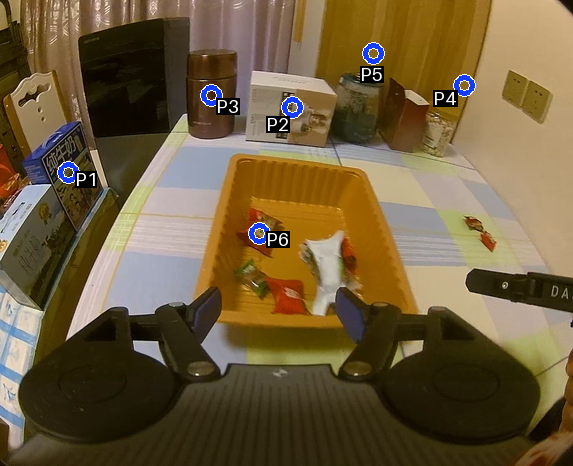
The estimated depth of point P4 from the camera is 59.1 cm.
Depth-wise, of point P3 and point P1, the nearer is point P3.
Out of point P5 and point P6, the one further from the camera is point P5.
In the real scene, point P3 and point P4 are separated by 73.8 cm, point to point.
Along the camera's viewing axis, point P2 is 51.4 cm out.
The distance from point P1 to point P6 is 66.3 cm.
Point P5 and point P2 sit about 30.1 cm from each other.
